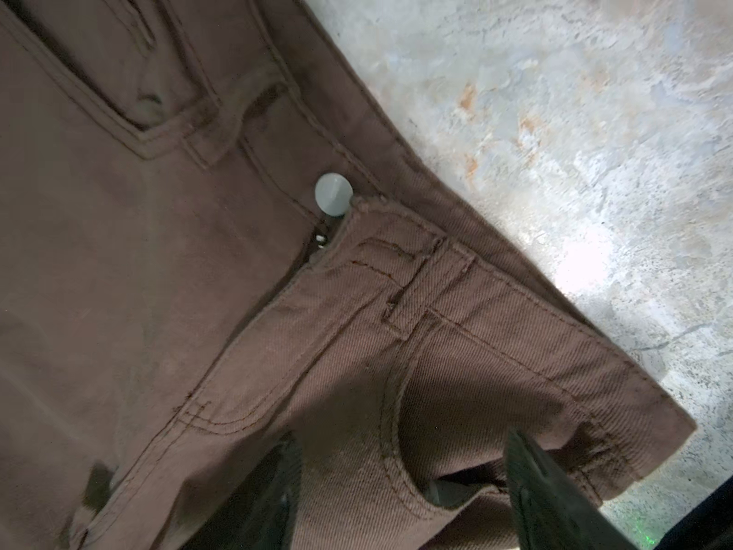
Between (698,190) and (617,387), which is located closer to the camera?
(698,190)

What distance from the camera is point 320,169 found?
5.79 inches

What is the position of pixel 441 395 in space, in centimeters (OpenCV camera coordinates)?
(3.9, 5.7, 15.4)

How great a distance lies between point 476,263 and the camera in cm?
13.8

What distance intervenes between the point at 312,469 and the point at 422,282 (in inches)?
4.18

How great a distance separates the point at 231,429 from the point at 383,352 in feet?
0.332

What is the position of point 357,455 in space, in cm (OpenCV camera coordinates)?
(-0.3, 8.5, 15.8)

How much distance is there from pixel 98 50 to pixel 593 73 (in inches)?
8.65

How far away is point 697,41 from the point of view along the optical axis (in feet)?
0.333

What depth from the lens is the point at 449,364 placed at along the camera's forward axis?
15.1cm

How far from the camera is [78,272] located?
192mm

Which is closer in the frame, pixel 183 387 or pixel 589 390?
pixel 589 390

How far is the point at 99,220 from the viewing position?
0.181 meters

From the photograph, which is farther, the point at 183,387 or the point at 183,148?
the point at 183,387

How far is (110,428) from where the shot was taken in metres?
0.215

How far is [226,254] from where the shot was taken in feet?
0.548

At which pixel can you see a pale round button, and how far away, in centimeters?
[332, 193], 14.7 centimeters

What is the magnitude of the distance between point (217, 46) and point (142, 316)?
0.450ft
